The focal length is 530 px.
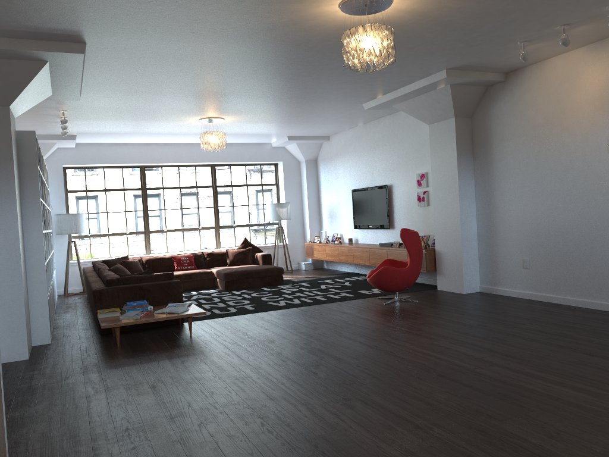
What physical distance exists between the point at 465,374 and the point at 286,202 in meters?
8.09

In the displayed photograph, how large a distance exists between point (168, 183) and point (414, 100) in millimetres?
6113

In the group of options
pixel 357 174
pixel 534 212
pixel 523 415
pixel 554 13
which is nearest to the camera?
pixel 523 415

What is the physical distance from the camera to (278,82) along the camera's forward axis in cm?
673

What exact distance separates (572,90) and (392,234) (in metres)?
4.24

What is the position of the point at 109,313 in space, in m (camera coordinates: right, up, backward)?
(-2.20, -0.95, -5.93)

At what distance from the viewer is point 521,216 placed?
22.8ft

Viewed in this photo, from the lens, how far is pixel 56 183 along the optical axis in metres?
10.4

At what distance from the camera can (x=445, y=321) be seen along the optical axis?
588cm

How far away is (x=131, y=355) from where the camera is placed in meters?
5.22

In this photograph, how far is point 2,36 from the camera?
457cm

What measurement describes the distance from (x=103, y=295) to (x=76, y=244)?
14.8ft

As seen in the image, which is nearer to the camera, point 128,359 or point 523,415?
point 523,415

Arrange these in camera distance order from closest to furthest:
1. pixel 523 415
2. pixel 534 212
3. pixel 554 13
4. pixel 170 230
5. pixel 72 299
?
1. pixel 523 415
2. pixel 554 13
3. pixel 534 212
4. pixel 72 299
5. pixel 170 230

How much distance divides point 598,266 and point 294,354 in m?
3.68

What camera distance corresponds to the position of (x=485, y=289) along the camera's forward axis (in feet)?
25.0

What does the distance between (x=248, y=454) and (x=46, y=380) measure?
2538mm

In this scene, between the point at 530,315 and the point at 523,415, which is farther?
the point at 530,315

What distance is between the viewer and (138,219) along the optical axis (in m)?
11.4

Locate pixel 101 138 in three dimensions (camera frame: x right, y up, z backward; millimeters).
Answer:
(-3941, 1737, -10233)

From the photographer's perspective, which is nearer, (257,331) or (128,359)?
(128,359)

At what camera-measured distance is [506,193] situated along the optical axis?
23.5 ft

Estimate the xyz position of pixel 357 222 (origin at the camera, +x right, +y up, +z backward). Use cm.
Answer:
(108, 11, -1071)
